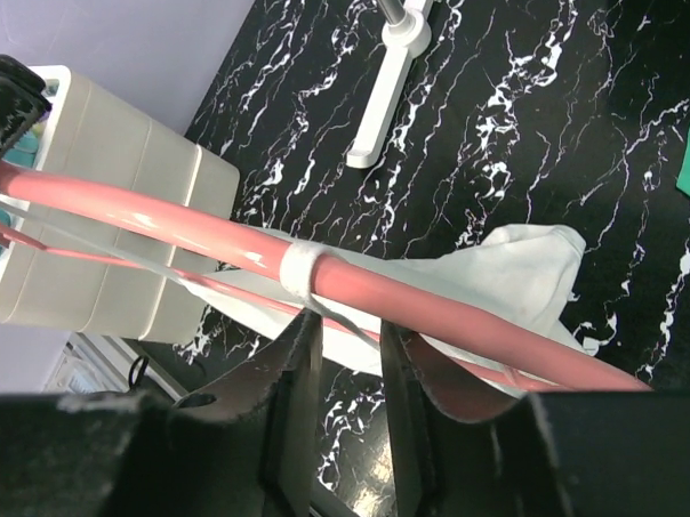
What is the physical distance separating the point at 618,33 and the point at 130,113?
0.535 meters

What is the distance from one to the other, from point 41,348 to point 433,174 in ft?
2.274

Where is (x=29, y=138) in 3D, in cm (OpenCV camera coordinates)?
(-31.1, -11.8, 44.1)

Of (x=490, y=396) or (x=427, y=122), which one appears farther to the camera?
(x=427, y=122)

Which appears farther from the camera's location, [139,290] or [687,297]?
[139,290]

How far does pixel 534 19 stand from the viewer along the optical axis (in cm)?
49.4

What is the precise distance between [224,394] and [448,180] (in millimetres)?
452

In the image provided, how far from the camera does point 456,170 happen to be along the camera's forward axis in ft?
1.619

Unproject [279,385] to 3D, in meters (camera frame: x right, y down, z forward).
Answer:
(-0.012, 0.024, 0.083)

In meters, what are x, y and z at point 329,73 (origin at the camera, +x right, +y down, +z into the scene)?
(-0.022, -0.260, 0.628)

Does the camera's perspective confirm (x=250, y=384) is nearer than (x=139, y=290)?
Yes

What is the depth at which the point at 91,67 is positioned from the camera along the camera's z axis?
64.0cm

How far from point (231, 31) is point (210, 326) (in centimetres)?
51.7

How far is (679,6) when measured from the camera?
42.2cm

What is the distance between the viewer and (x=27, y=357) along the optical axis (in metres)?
0.729

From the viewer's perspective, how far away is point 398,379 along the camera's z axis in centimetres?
9.9

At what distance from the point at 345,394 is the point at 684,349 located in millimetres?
316

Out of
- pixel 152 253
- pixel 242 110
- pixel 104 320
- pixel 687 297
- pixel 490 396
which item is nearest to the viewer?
pixel 490 396

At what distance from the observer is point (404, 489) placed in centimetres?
9.0

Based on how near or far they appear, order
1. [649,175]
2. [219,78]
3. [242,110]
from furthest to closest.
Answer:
[219,78] > [242,110] > [649,175]

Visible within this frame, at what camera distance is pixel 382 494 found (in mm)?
443

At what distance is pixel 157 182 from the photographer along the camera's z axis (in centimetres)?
54.9

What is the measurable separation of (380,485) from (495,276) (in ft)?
0.780
